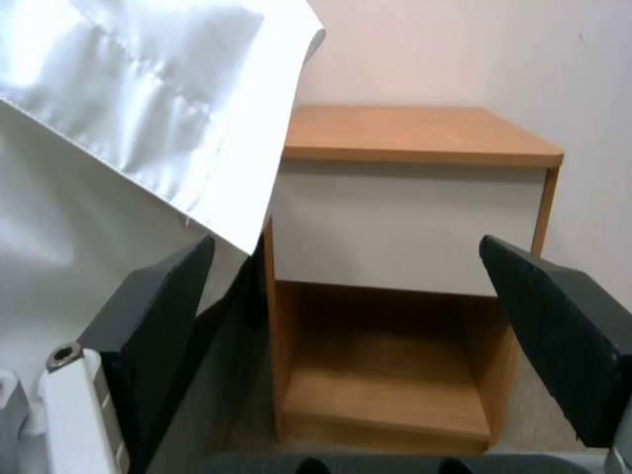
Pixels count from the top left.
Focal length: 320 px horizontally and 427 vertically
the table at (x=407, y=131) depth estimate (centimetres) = 48.0
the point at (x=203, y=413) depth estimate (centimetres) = 53.8
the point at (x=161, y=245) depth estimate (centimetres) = 24.2
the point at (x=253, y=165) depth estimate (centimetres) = 17.3
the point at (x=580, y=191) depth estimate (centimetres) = 70.5
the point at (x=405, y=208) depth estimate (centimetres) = 43.9
